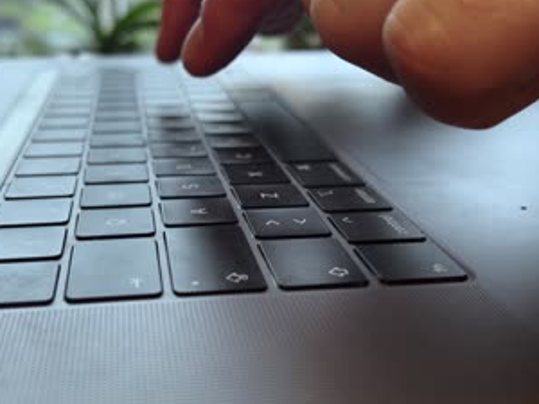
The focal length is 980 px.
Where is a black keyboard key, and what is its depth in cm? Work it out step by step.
Pixel: (410, 263)
Edge pixels: (360, 255), (464, 272)
Size in the image = sqrt((464 - 360)**2 + (272 - 255)**2) = 105 px
Real size ~ 1.6 cm
Distance = focal length * real size / size in the image = 980 * 1.6 / 105 = 14.9 cm
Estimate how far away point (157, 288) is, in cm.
14.1
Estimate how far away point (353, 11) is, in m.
0.152
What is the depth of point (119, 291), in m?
0.140
